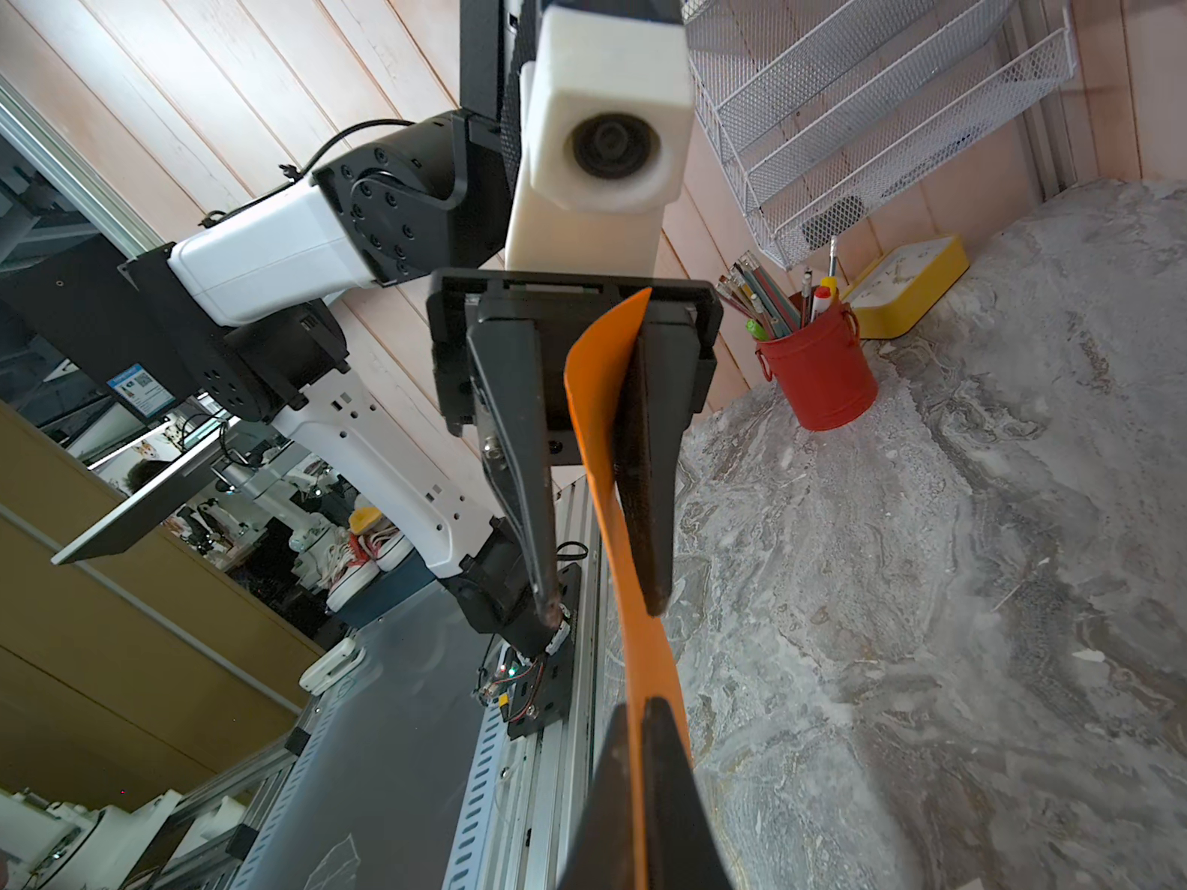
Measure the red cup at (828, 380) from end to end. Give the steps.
Physical size ≈ 11.3 cm
Edges: (801, 329), (850, 422)
Size in pixels = √((850 − 801)² + (422 − 329)²) = 105 px
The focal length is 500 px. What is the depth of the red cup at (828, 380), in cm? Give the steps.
Distance from the camera = focal length × physical size ÷ size in pixels = 500 × 11.3 ÷ 105 = 53.8 cm
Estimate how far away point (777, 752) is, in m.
0.34
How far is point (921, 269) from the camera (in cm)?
60.3
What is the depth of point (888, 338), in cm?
61.3
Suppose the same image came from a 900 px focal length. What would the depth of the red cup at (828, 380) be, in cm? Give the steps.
Distance from the camera = focal length × physical size ÷ size in pixels = 900 × 11.3 ÷ 105 = 96.9 cm
